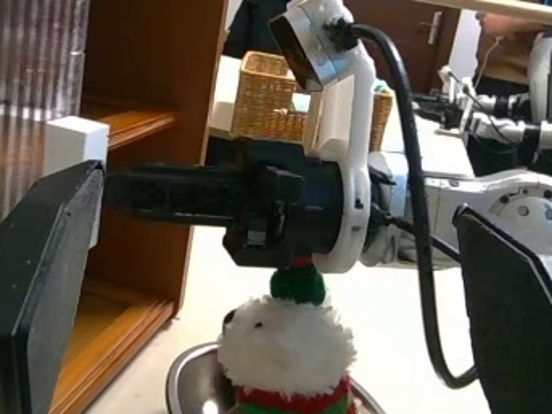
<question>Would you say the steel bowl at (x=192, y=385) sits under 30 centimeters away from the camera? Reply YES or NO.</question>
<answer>NO</answer>
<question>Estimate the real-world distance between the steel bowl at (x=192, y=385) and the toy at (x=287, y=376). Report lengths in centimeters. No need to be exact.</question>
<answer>around 8 centimeters</answer>
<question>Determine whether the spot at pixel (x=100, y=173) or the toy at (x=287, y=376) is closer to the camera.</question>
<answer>the spot at pixel (x=100, y=173)</answer>
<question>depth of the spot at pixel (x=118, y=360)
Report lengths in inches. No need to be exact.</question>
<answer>around 17 inches</answer>
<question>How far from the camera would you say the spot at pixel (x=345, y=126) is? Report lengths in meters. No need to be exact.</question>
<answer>around 0.31 meters</answer>
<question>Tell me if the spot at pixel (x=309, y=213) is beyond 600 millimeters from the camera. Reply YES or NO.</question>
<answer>NO</answer>
